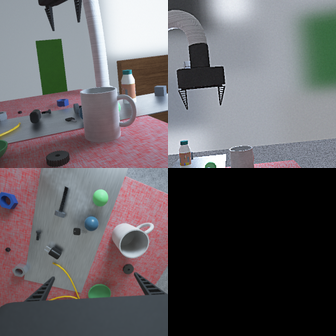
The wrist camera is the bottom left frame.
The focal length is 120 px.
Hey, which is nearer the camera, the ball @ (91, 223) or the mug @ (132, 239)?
The ball.
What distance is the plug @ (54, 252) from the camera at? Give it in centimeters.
37.9 cm.
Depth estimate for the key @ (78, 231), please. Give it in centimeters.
About 37.9 cm from the camera.
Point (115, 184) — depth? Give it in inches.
Maybe 12.9 in.
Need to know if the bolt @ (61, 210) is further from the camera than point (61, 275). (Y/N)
N.
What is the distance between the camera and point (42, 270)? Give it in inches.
Looks like 17.3 in.
